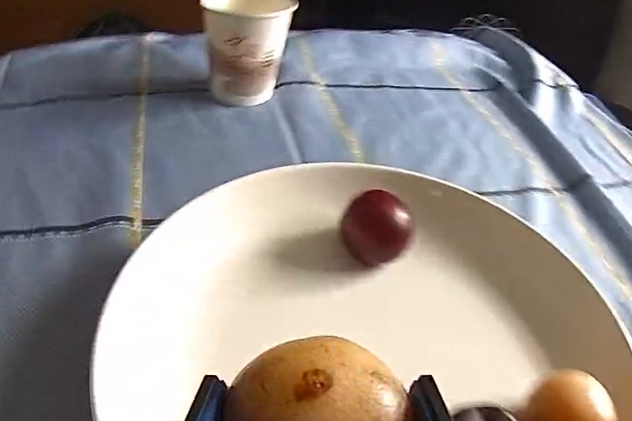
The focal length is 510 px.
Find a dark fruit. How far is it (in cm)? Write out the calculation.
Pixel: (375, 223)
Endpoints: (348, 250), (403, 204)
Size in pixels = √((403 - 348)² + (250 - 204)²) = 72 px
Actual size ≈ 3.8 cm
Distance = focal length × actual size / size in pixels = 510 × 3.8 / 72 = 26.9 cm
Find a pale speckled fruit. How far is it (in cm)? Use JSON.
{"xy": [316, 414], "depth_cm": 10.1}
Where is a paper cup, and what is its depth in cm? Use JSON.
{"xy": [248, 23], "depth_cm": 33.6}
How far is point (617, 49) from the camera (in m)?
1.327
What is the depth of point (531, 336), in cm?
26.0
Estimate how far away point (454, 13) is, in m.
1.150
